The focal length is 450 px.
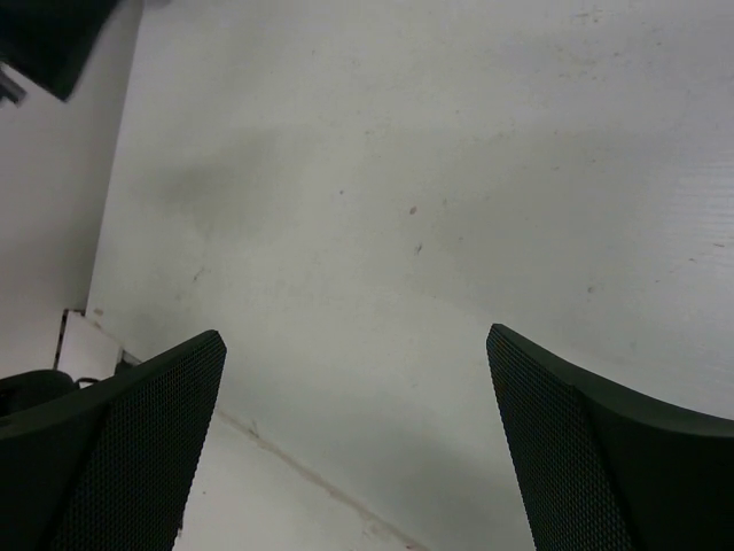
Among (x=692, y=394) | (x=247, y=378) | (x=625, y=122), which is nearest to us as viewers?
(x=692, y=394)

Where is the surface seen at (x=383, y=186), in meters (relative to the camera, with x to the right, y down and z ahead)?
(0.011, -0.067, 0.325)

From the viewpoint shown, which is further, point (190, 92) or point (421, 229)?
point (190, 92)

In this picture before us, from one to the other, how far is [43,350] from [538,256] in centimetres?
72.7

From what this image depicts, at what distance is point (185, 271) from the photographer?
485 mm

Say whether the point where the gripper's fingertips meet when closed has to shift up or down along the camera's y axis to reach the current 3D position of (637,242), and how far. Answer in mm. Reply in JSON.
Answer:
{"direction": "up", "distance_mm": 37}

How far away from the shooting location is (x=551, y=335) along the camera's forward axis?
9.55 inches

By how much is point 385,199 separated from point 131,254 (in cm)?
40.4

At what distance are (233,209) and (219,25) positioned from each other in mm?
222

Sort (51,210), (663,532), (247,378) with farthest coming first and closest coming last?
(51,210) → (247,378) → (663,532)

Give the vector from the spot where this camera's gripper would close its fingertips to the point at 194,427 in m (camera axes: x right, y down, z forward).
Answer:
(-0.044, 0.023, -0.022)

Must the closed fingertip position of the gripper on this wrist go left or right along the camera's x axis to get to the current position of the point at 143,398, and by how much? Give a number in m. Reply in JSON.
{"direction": "left", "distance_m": 0.045}

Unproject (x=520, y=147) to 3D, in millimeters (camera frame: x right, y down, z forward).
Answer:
(89, -78, 264)

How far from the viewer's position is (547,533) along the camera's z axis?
4.10 inches

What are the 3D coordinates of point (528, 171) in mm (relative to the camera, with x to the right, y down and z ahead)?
(92, -62, 260)

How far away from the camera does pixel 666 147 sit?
0.217m

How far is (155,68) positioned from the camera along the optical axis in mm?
588

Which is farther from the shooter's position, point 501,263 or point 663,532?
point 501,263

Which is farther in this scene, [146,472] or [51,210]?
[51,210]

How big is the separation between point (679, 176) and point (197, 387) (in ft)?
0.751

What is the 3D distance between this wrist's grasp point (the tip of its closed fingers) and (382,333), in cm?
16.5

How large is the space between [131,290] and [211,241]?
18.0 cm

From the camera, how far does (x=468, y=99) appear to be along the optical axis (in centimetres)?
28.9

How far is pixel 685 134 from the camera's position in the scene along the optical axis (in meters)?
0.213

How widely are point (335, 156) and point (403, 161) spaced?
68mm

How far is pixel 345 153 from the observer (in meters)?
0.352

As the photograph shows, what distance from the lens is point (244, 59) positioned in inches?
17.91
